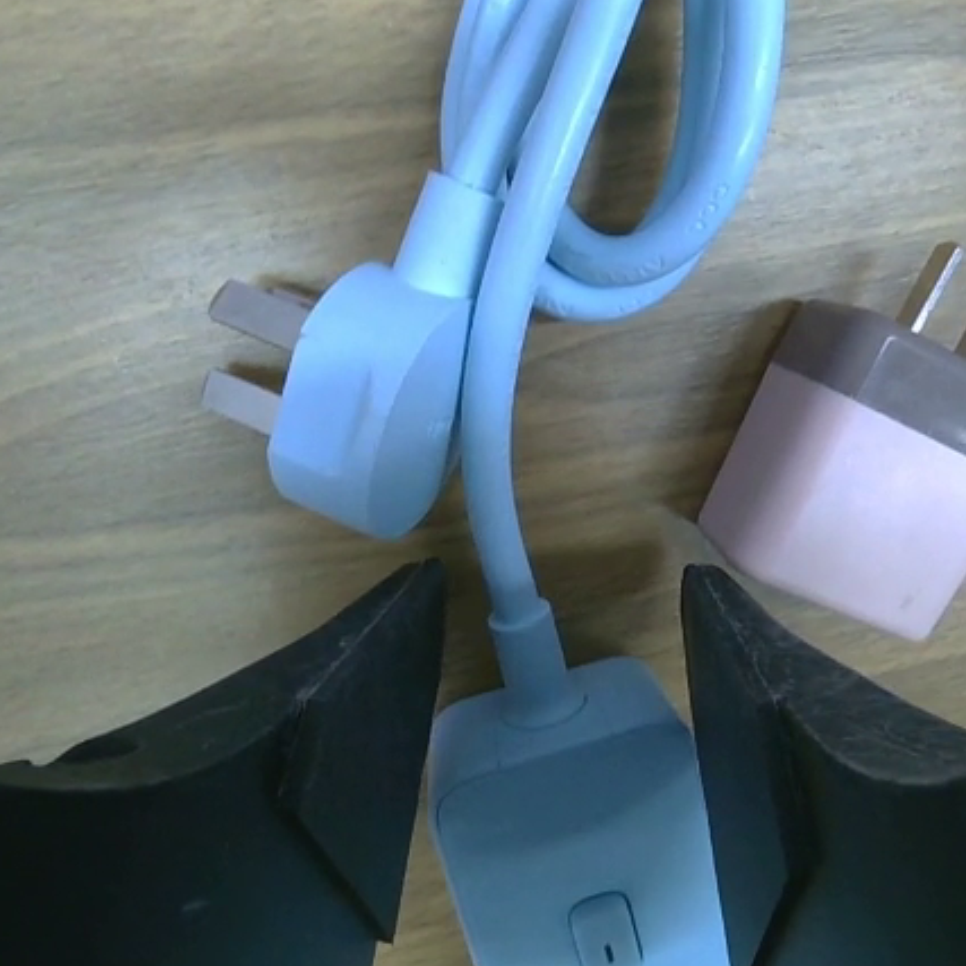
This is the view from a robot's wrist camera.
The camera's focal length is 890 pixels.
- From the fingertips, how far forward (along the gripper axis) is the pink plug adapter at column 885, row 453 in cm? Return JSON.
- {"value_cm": 0.5}
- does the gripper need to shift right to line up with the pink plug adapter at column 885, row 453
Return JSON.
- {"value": true}
